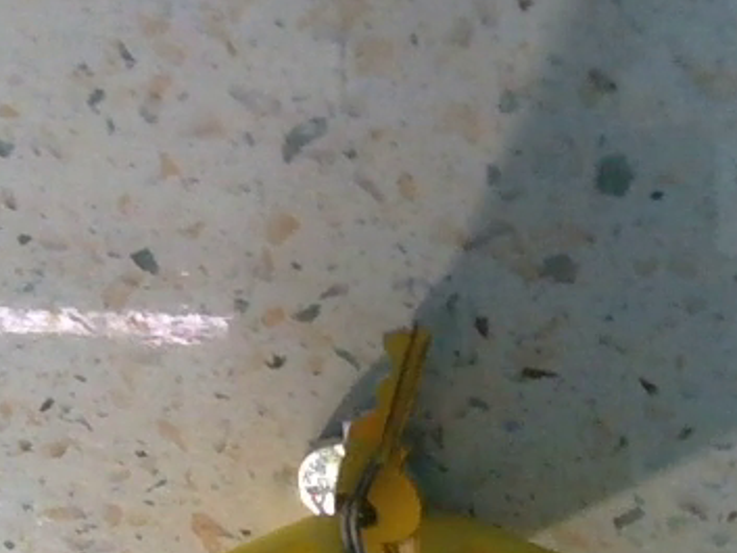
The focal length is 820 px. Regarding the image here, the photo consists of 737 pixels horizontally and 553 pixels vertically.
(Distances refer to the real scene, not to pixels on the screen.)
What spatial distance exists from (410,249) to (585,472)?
1.23 inches

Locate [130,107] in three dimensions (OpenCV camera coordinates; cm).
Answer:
(-2.3, -1.6, 7.7)

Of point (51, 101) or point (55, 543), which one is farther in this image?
point (55, 543)

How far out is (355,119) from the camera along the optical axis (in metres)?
0.075

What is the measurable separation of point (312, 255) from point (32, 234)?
0.096 ft

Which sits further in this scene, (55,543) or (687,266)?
(55,543)

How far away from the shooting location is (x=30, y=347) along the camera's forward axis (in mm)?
90

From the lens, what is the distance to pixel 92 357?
8.9 cm

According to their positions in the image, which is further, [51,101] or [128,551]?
[128,551]

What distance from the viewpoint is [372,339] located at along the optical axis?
84 mm

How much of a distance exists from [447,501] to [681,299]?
1.32 inches

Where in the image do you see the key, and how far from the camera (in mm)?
(401, 376), 85 mm

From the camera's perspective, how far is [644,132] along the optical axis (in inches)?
2.85

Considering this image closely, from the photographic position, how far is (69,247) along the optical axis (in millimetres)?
84

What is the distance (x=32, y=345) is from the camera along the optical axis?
8.9 cm

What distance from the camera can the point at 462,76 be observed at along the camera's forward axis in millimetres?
72

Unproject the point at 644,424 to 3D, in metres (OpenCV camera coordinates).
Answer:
(0.028, 0.015, 0.084)
